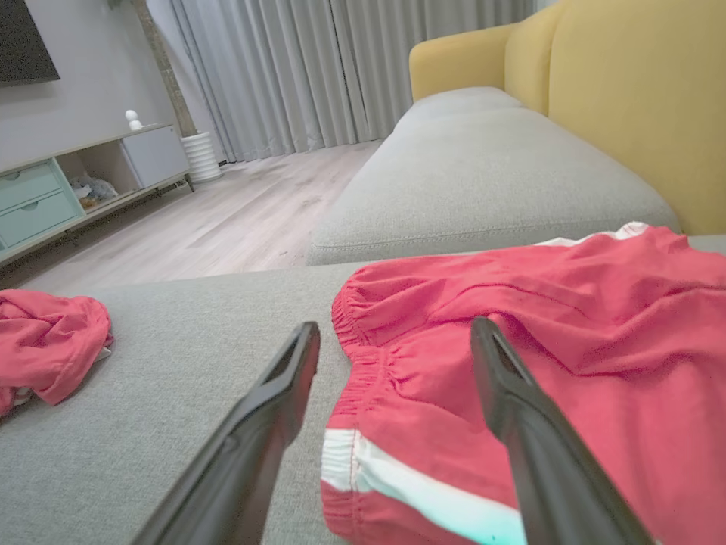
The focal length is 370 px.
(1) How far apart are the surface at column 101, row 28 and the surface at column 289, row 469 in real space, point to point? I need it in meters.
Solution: 3.60 meters
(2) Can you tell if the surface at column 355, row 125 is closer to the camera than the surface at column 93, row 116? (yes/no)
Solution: no
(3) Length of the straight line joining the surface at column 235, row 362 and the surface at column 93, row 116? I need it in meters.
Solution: 3.12 meters
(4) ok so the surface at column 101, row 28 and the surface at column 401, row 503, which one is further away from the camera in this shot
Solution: the surface at column 101, row 28
